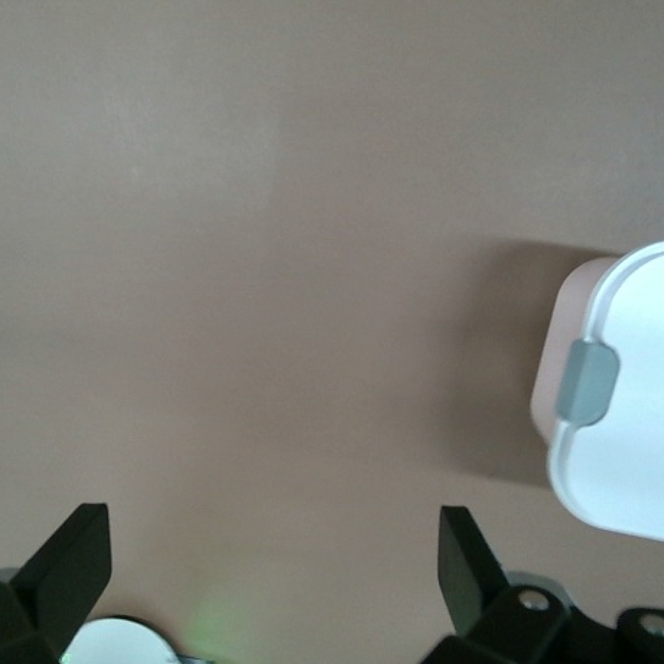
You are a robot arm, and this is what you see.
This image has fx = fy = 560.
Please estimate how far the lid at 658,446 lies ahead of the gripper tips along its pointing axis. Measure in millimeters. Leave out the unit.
268

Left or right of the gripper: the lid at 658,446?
right

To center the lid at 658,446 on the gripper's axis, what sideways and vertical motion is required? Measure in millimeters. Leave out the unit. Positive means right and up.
(285, -58)

